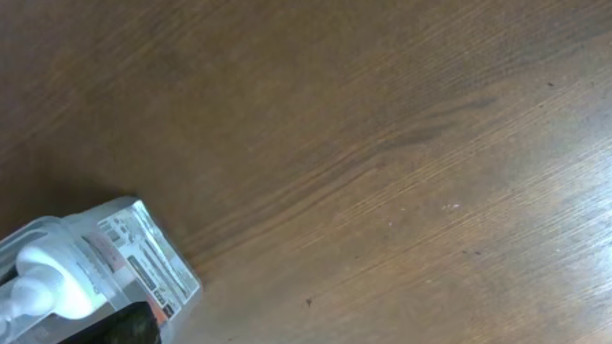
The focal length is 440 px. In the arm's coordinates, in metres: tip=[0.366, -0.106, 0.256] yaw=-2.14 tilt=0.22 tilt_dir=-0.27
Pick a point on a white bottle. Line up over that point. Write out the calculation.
White bottle: at (52, 288)
Spot straight below the gripper: (396, 138)
Error right in the picture: about -0.219 m
Error up in the picture: about -0.085 m
Picture right, in the arm's axes = (cos(yaw), sin(yaw)) = (cos(-2.14), sin(-2.14)) = (-0.539, -0.842)
Picture up, in the arm's axes = (-sin(yaw), cos(yaw)) = (0.842, -0.539)
Move = error right * picture right + error up * picture up = -0.219 * (-0.539, -0.842) + (-0.085) * (0.842, -0.539) = (0.046, 0.230) m
Target = tip + move = (0.366, -0.106) + (0.046, 0.230) = (0.412, 0.124) m
Length of the move = sqrt(0.046^2 + 0.230^2) = 0.235 m
Lined up to begin with (within 0.02 m)? 0.235 >= 0.02, so no
